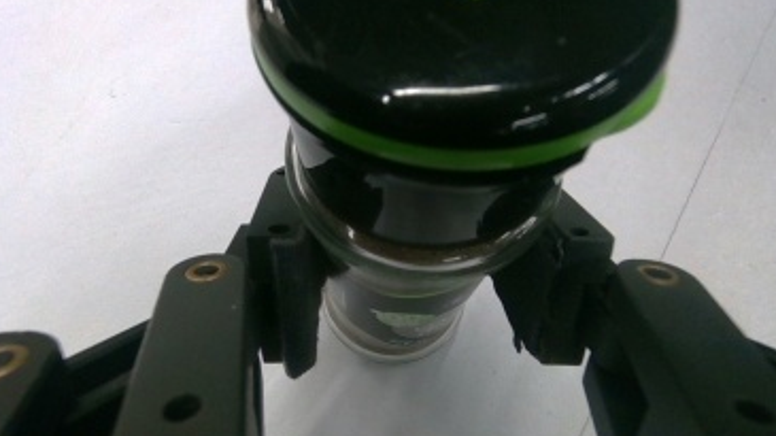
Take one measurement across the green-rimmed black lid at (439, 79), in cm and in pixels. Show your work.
Physical span: about 3.3 cm
Edge pixels: (266, 79), (660, 79)
Span in pixels = 660 - 266 = 394 px
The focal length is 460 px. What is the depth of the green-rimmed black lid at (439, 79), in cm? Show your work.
Distance from the camera = focal length * physical span / span in pixels = 460 * 3.3 / 394 = 3.9 cm
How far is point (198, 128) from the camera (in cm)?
16.6
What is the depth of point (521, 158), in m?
0.038
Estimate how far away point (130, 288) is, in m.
0.141
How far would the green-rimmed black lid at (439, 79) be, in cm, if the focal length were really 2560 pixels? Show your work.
Distance from the camera = focal length * physical span / span in pixels = 2560 * 3.3 / 394 = 21.4 cm
